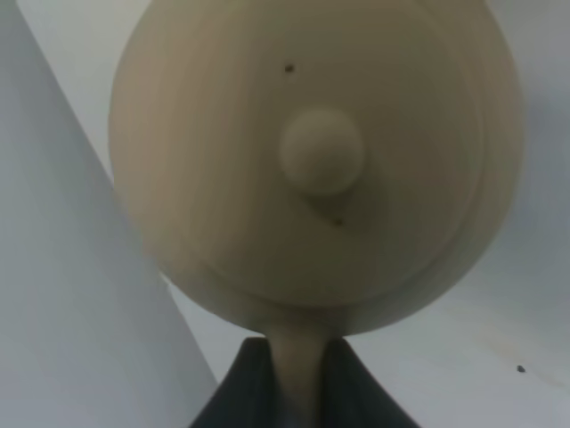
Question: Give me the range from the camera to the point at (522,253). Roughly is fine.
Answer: Close to 20 cm.

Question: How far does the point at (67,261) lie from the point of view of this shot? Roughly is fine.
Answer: Somewhere near 33 cm.

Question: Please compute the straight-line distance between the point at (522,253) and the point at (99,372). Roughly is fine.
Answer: Close to 27 cm.

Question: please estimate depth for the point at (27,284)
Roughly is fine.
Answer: 31 cm from the camera.

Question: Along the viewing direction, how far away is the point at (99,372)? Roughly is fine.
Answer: About 35 cm.

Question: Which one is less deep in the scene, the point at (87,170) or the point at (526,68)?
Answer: Looks like the point at (526,68).

